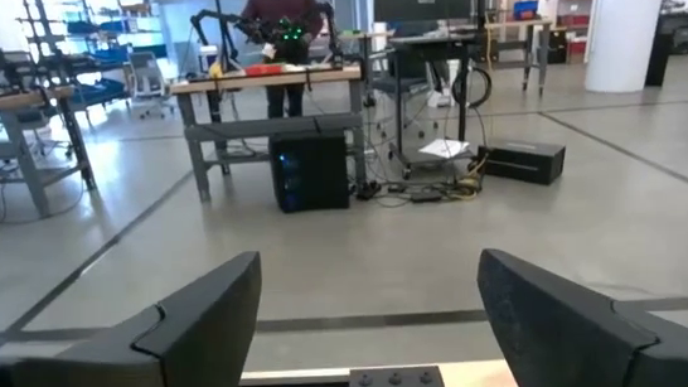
- How far is point [188, 357] from where the picture was taken?
- 0.06 m
- How far is point [339, 159] to point [294, 319]?
- 1.16 m
- Straight-line distance, point [290, 245] to point [354, 80]?
- 1.10 m
